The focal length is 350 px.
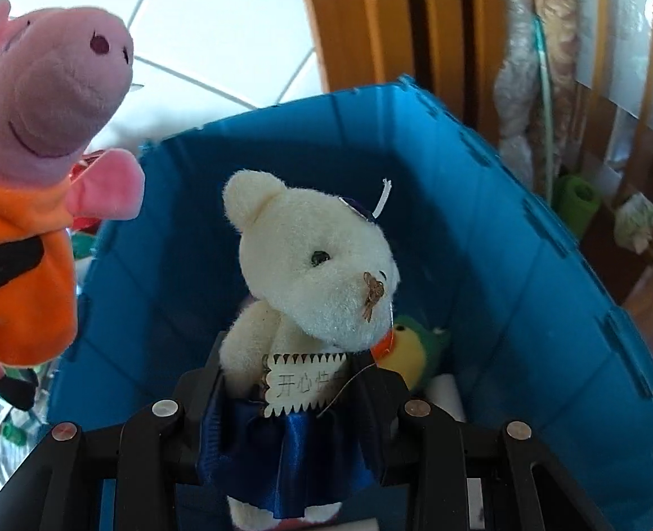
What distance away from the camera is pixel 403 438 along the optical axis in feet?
0.231

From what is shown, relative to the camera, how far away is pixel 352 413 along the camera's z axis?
91 millimetres

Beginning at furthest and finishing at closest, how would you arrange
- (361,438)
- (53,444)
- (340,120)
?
(340,120) → (361,438) → (53,444)

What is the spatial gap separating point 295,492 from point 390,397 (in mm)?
37

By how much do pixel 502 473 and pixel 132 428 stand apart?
8.0 cm

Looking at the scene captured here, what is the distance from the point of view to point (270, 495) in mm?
83

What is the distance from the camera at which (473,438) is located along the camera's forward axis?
7.0 centimetres

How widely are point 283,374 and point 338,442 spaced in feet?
0.086

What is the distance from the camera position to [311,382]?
90 mm

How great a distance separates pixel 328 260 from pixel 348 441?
0.169 ft

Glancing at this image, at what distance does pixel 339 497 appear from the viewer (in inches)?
3.43

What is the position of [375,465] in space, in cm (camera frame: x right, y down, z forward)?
(1.2, 4.4, 6.6)

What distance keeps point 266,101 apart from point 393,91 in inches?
16.14

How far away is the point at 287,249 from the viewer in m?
0.092

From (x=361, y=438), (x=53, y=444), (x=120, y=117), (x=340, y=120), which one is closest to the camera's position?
(x=53, y=444)

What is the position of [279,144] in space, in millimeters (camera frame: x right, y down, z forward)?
(-65, -170, 465)

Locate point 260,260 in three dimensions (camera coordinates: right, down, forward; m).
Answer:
(-0.018, -0.001, 0.095)

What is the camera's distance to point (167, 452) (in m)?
0.061

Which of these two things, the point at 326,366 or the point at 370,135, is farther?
the point at 370,135

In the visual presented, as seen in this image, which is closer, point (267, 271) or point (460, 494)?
point (460, 494)

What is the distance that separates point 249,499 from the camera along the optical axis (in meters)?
0.083

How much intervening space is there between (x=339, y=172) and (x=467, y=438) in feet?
1.576

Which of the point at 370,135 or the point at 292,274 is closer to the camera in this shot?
the point at 292,274
